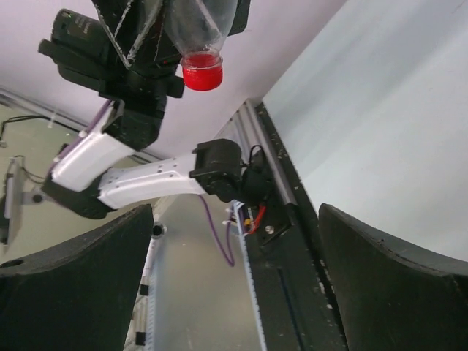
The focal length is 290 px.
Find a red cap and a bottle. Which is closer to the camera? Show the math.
Red cap: at (202, 69), depth ≈ 21.3 cm
Bottle: at (197, 25), depth ≈ 18.5 cm
Compare the depths: 18.5 < 21.3
Closer to the camera: bottle
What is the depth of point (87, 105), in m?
0.690
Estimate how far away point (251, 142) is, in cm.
64.8
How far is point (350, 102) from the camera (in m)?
0.458
